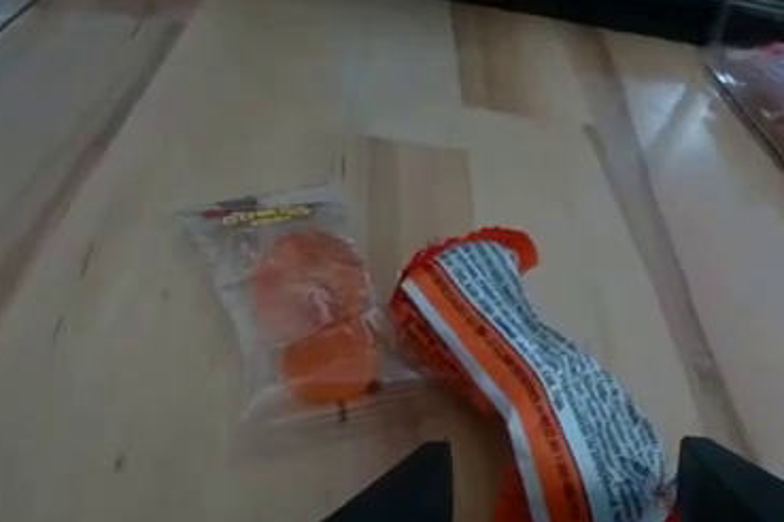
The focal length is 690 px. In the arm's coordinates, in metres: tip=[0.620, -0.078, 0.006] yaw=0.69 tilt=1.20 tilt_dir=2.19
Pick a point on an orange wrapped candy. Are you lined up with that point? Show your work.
Orange wrapped candy: pixel (530, 423)
Where the gripper would land if lowered straight down: (549, 465)
Offset right in the picture ≈ -0.004 m
Offset up in the picture ≈ 0.002 m
Picture right, in the arm's axes = (cos(yaw), sin(yaw)) = (cos(0.69), sin(0.69)) = (0.771, 0.637)
Picture up, in the arm's axes = (-sin(yaw), cos(yaw)) = (-0.637, 0.771)
Move = offset right × picture right + offset up × picture up = -0.004 × (0.771, 0.637) + 0.002 × (-0.637, 0.771) = (-0.004, -0.001) m
Target = tip + move = (0.620, -0.078) + (-0.004, -0.001) = (0.616, -0.079) m
Distance to move = √((-0.004)² + (-0.001)²) = 0.004 m
Lined up (within 0.02 m)? 0.004 < 0.02, so yes
